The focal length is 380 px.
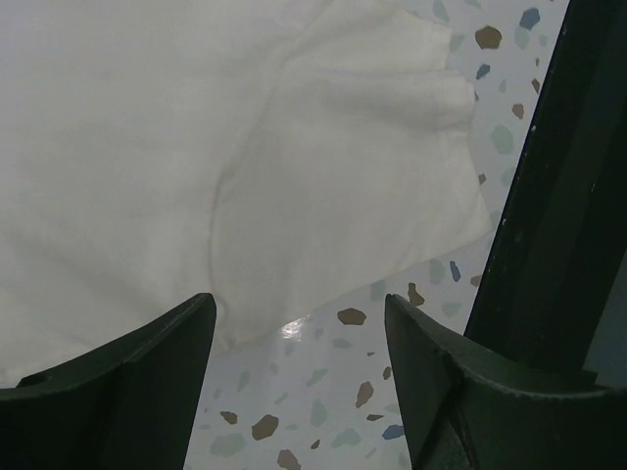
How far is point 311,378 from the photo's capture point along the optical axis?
0.866 ft

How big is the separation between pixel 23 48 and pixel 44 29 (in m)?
0.014

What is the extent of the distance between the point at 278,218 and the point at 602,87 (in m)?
0.244

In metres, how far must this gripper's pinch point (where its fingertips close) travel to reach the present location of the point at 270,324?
0.110

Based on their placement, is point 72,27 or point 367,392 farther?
point 367,392

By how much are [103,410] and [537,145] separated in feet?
0.950

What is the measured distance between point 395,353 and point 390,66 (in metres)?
0.180

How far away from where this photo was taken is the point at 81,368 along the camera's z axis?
3.04 inches

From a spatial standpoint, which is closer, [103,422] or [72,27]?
[103,422]

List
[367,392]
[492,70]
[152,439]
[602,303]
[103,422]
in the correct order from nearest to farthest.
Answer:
1. [103,422]
2. [152,439]
3. [492,70]
4. [367,392]
5. [602,303]

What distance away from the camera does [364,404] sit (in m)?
0.277

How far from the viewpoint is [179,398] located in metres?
0.109

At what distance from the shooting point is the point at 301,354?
259 millimetres

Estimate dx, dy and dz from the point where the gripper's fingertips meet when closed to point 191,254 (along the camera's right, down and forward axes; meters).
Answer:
(-0.069, -0.015, 0.083)

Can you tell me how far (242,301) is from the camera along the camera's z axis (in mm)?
243

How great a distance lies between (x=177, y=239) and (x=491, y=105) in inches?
8.67

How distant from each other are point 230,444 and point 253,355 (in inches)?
2.62

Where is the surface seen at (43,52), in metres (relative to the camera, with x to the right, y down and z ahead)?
(-0.143, -0.096, 0.195)

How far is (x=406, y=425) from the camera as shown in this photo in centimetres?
11.5

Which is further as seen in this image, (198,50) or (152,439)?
(198,50)

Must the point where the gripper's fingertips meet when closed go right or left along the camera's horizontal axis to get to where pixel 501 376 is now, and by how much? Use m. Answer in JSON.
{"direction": "right", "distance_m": 0.043}

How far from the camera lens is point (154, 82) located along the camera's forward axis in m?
0.209

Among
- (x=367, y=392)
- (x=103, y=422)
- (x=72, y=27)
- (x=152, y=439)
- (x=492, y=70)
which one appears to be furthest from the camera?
(x=367, y=392)

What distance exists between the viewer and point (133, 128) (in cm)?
21.1

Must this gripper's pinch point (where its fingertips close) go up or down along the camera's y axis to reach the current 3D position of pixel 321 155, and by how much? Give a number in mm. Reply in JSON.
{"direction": "up", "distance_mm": 76}

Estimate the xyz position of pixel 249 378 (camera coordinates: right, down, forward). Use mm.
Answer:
(-47, 94, 254)

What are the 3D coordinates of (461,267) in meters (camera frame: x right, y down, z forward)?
(0.101, 0.021, 0.272)
